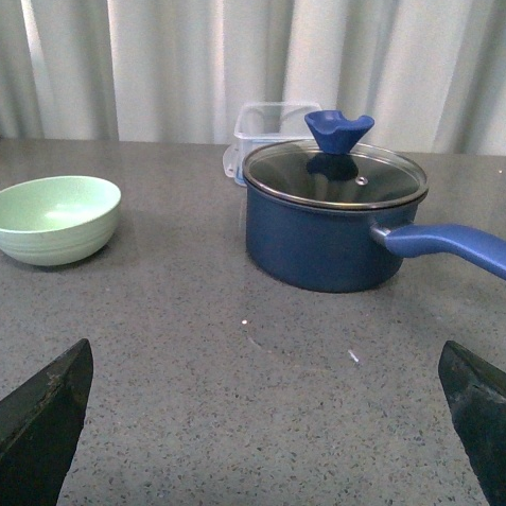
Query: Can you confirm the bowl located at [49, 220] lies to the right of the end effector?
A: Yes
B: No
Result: B
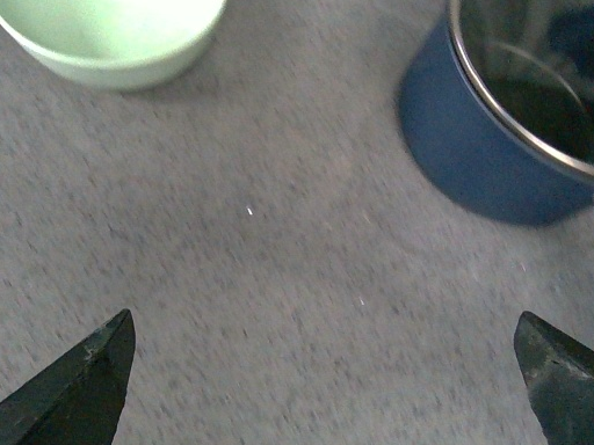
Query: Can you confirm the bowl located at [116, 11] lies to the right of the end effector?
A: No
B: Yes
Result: A
